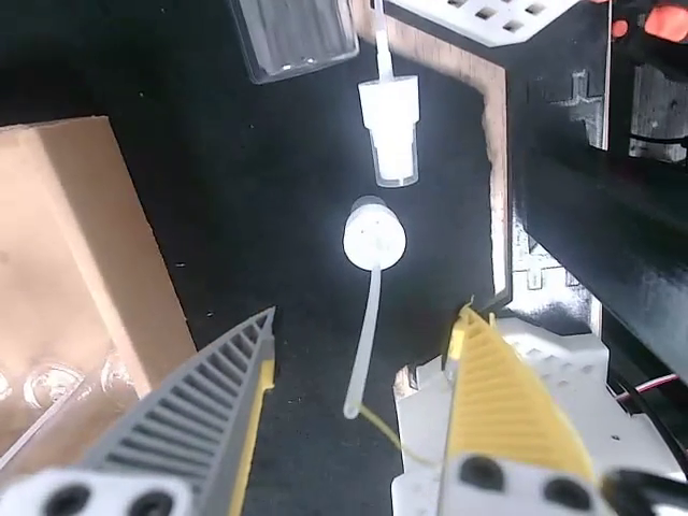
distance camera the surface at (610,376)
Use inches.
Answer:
9.4 in from the camera.
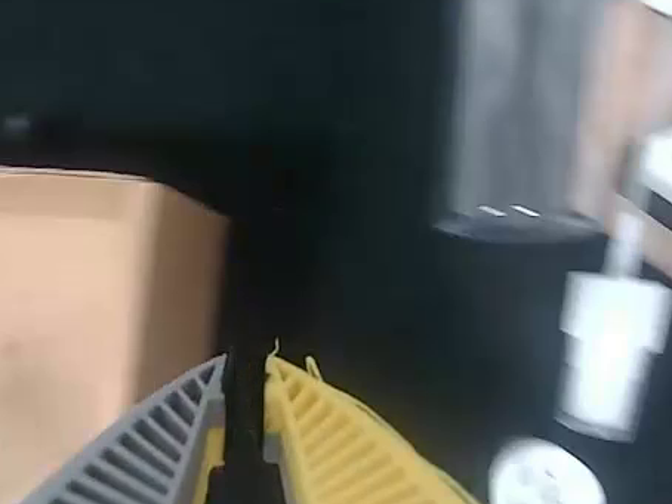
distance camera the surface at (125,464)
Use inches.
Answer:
3.9 in from the camera.
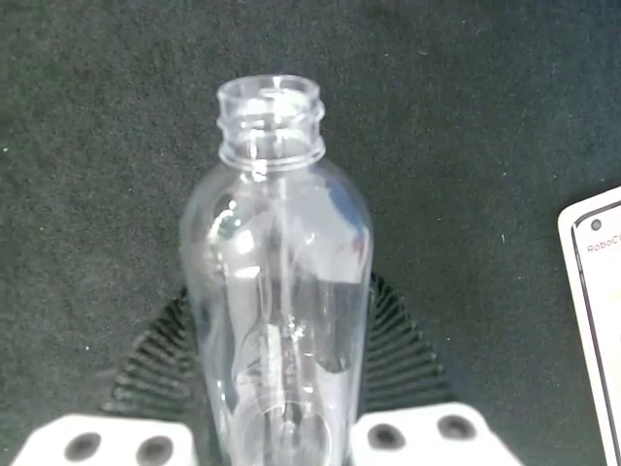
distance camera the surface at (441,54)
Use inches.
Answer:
7.0 in from the camera.
